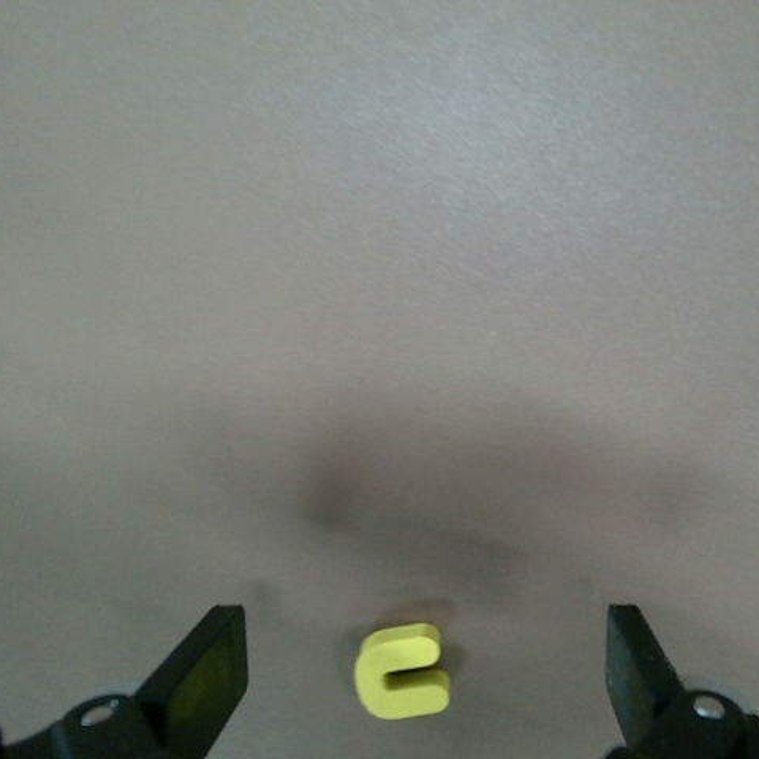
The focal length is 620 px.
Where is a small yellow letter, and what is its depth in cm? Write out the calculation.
Position in the image: (392, 691)
Endpoints: (393, 628), (408, 717)
Apparent span = sqrt((408 - 393)^2 + (717 - 628)^2) = 90 px
Physical span ≈ 2.5 cm
Distance = focal length * physical span / apparent span = 620 * 2.5 / 90 = 17.2 cm
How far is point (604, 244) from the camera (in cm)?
15.6
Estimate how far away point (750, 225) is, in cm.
15.5
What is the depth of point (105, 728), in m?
0.100
